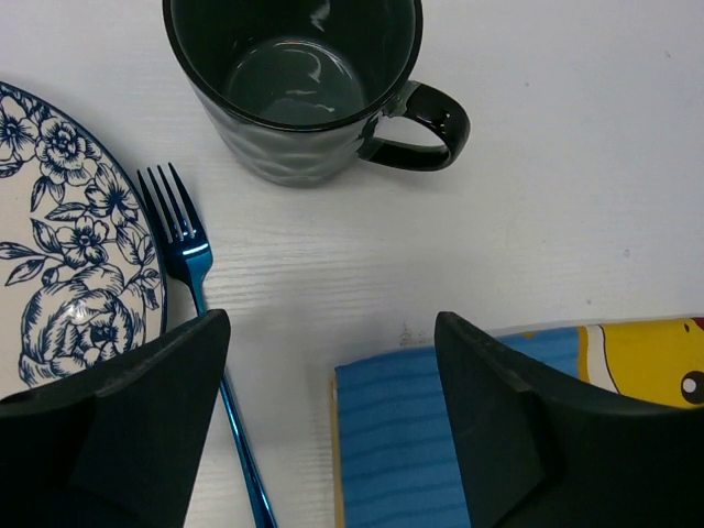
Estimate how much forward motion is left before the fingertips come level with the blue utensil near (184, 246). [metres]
~0.063 metres.

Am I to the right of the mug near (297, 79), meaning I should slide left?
Yes.

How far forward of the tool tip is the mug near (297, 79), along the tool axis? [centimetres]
~14.0 centimetres.

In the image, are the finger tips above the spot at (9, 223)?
No.

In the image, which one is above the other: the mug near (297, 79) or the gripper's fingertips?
The mug near (297, 79).

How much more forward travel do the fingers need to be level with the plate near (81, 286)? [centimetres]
~4.0 centimetres.

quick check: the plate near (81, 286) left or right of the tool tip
Left.

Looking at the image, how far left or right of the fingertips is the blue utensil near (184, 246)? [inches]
Left by 3.0 inches.

